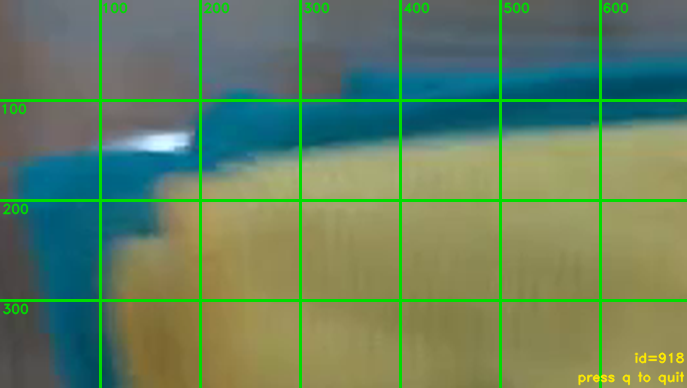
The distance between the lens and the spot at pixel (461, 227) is 12 cm.
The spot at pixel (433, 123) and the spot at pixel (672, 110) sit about 4 cm from each other.
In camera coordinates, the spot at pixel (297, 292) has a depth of 12 cm.
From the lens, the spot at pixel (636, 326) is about 12 cm away.
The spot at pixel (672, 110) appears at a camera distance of 13 cm.
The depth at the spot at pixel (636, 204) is 12 cm.
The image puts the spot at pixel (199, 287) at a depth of 13 cm.
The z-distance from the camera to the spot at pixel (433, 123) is 13 cm.
